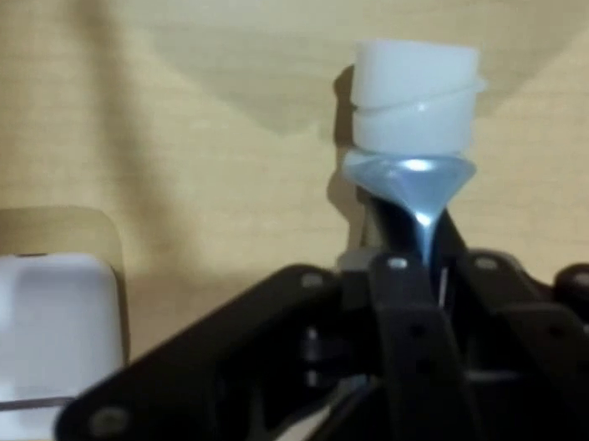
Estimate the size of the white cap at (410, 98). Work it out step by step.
True size ≈ 3.0 cm
Endpoints: (351, 93), (474, 104)
Size in the image = √((474 - 351)² + (104 - 93)²) = 123 px
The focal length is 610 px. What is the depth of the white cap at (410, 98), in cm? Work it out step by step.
Distance = focal length × true size / size in the image = 610 × 3.0 / 123 = 14.9 cm
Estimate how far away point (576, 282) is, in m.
0.122
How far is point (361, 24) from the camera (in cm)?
17.6
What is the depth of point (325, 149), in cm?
18.3
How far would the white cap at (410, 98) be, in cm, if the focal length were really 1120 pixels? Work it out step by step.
Distance = focal length × true size / size in the image = 1120 × 3.0 / 123 = 27.3 cm
